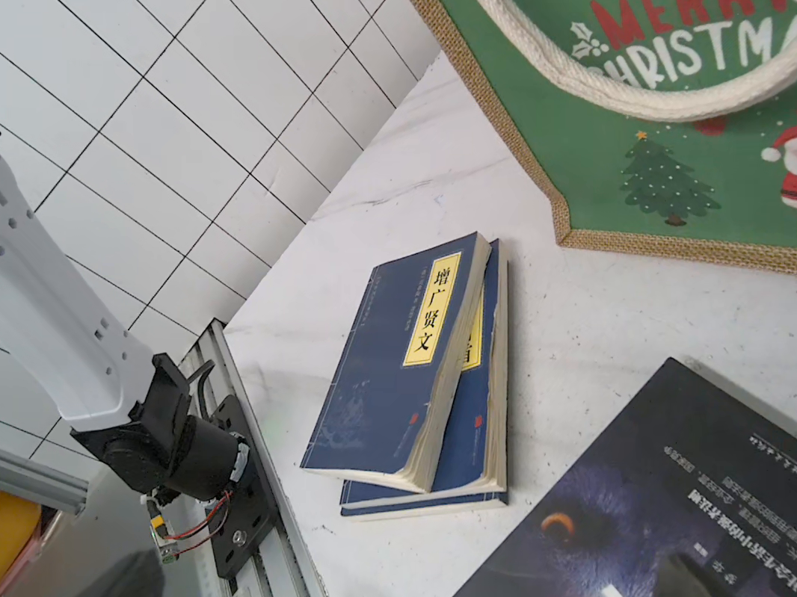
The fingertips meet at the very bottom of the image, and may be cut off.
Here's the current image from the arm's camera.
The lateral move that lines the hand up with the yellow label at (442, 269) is 27 millimeters to the right.
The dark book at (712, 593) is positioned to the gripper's right.
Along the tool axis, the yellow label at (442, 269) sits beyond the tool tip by 305 millimeters.
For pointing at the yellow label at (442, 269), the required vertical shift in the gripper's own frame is down.
